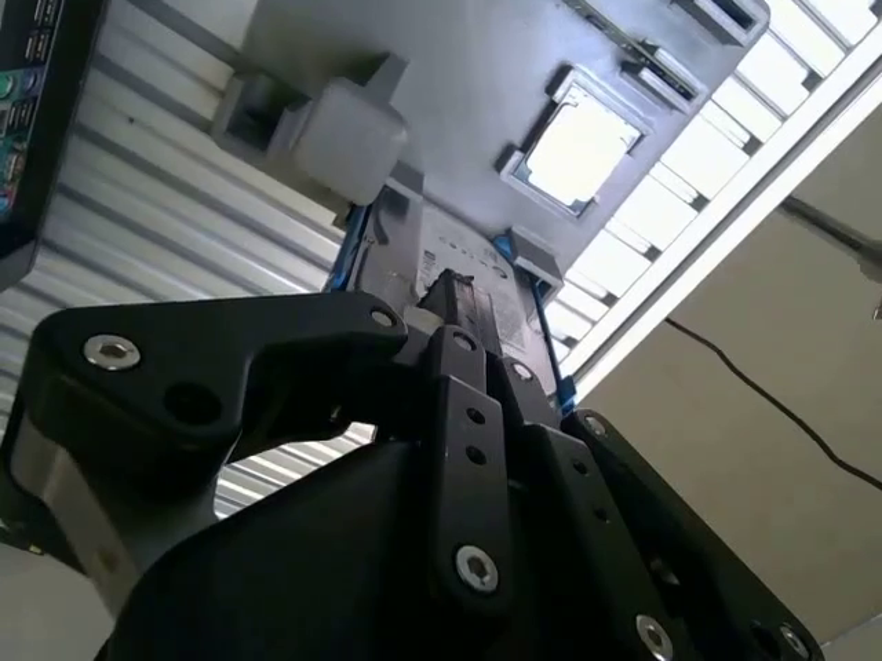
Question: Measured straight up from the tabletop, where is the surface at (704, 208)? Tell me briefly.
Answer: Measured up from the tabletop, the surface at (704, 208) is at 0 mm.

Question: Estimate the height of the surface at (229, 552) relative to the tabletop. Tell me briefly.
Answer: Measured up from the tabletop, the surface at (229, 552) is at 272 mm.

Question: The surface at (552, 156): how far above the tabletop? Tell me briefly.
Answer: Relative to the tabletop, the height of the surface at (552, 156) is 18 mm.

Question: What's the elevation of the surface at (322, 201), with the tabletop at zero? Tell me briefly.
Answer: Relative to the tabletop, the height of the surface at (322, 201) is 0 mm.

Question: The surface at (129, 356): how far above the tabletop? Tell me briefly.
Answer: Measured up from the tabletop, the surface at (129, 356) is at 251 mm.

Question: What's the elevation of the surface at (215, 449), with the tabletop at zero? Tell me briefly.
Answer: The surface at (215, 449) is 260 mm above the tabletop.

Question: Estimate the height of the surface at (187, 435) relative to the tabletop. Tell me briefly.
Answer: The surface at (187, 435) is 261 mm above the tabletop.

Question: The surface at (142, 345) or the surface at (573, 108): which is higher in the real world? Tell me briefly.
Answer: The one that's higher is the surface at (142, 345).

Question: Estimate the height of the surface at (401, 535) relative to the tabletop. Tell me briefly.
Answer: Measured up from the tabletop, the surface at (401, 535) is at 262 mm.

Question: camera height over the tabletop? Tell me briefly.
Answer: The camera is 310 mm above the tabletop.

